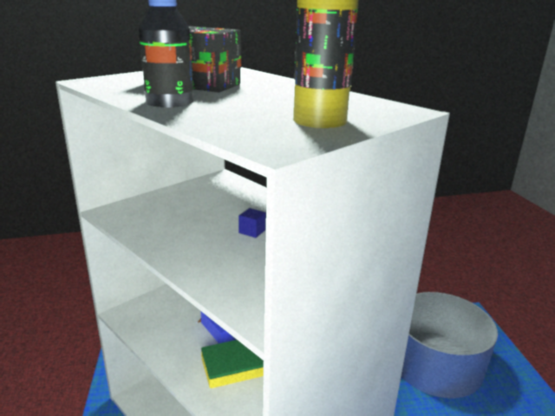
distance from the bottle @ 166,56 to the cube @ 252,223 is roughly 25.7 cm
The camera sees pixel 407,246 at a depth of 61.2 cm.
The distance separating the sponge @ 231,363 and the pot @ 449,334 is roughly 61.9 cm.
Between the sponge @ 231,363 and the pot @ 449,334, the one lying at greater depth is the pot.
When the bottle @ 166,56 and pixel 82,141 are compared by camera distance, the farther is pixel 82,141.
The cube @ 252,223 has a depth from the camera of 68.6 cm.
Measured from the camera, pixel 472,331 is 106.5 cm away.
